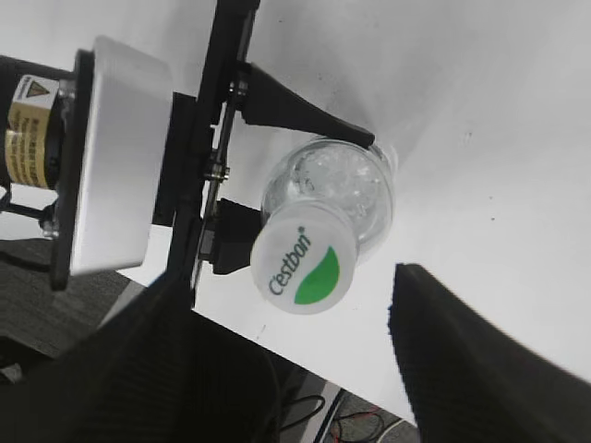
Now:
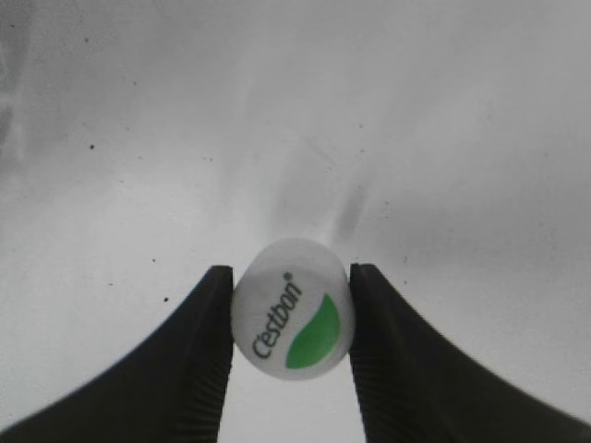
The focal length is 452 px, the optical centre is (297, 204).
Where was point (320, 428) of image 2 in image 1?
[576, 292]
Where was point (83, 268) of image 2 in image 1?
[451, 200]
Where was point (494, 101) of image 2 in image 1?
out of view
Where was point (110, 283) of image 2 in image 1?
[466, 210]
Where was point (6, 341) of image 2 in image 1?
[387, 239]
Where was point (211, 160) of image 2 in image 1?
[547, 148]
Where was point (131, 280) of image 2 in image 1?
[480, 208]
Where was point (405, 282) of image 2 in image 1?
out of view
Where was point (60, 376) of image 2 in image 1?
[418, 260]
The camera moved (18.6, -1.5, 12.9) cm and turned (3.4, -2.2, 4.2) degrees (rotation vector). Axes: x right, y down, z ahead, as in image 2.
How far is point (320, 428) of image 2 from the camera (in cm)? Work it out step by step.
Same point in image 1: (576, 292)
Lens distortion: small
Without the rotation = (576, 292) rotated by (-3.4, 2.2, -4.2) degrees = (611, 301)
Parallax in x = 611 - 320 = 291 px
Pixels from centre = 611 - 297 = 314 px
Depth = (focal length · move right - pixels from centre · move ahead) / parallax = (452 · 18.6 - 314 · 12.9) / 291 = (8407.2 - 4050.6) / 291 = 4356.6 / 291 = 15.0 cm
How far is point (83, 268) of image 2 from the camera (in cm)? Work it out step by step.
Same point in image 1: (451, 200)
Lens distortion: small
Without the rotation = (451, 200) rotated by (-3.4, 2.2, -4.2) degrees = (471, 215)
Parallax in x = 471 - 83 = 388 px
Pixels from centre = 471 - 297 = 174 px
Depth = (focal length · move right - pixels from centre · move ahead) / parallax = (452 · 18.6 - 174 · 12.9) / 388 = (8407.2 - 2244.6) / 388 = 6162.6 / 388 = 15.9 cm
